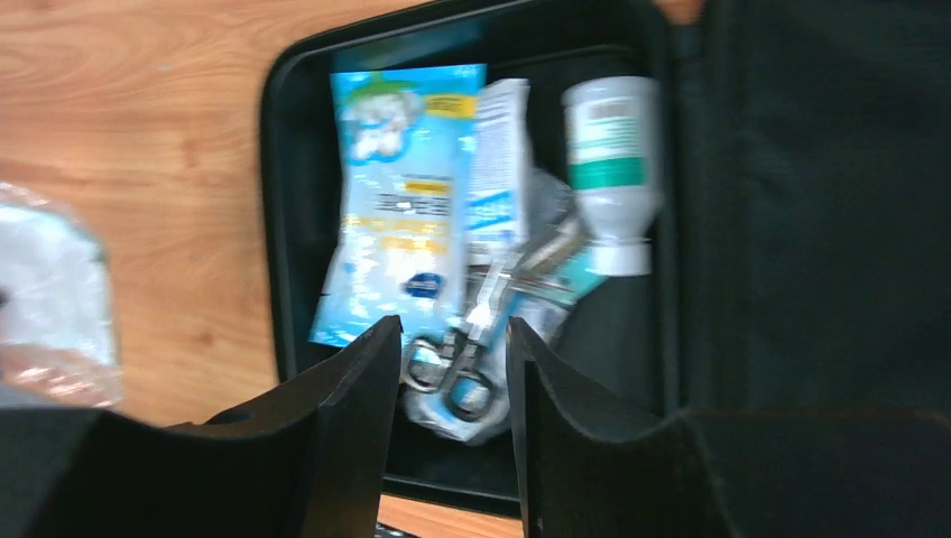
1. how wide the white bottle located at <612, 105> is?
~1.7 inches.
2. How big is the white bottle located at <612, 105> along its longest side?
~3.9 inches.
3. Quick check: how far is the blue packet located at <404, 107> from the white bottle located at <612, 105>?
~4.8 inches.
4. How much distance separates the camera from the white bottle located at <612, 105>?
~9.4 inches.
